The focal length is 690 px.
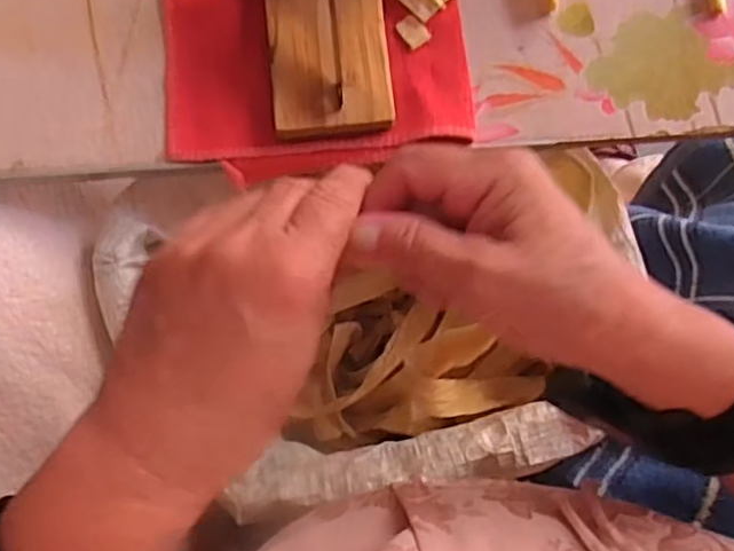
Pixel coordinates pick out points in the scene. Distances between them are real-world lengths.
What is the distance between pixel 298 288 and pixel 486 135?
17.0cm

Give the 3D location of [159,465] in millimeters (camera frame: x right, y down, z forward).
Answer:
(-68, 62, 228)

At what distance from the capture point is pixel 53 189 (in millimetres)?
400

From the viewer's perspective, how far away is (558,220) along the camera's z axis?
0.824 feet

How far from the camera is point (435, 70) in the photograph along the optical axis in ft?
1.186

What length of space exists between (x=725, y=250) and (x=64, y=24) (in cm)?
40.8

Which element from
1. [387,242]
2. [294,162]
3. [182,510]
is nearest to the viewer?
[182,510]

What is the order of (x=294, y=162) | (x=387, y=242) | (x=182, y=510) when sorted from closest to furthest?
(x=182, y=510) < (x=387, y=242) < (x=294, y=162)

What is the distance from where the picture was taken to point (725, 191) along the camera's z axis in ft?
1.685

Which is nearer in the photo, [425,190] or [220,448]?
[220,448]

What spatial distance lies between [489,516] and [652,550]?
6.2cm

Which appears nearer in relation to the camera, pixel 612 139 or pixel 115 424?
pixel 115 424

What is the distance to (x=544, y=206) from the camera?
0.826 feet

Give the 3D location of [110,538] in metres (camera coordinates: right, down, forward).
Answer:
(-0.082, 0.084, 0.223)

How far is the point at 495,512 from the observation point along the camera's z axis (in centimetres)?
29.0

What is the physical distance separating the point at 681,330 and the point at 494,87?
17.1 cm

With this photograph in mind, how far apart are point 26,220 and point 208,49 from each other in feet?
0.461

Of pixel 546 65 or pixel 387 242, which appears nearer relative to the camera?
pixel 387 242

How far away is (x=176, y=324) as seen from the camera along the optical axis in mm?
235

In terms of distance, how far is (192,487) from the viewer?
0.232 m

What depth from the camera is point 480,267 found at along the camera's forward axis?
0.806 feet

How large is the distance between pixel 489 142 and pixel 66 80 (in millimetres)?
227

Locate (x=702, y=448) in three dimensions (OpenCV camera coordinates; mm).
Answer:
(127, 65, 266)
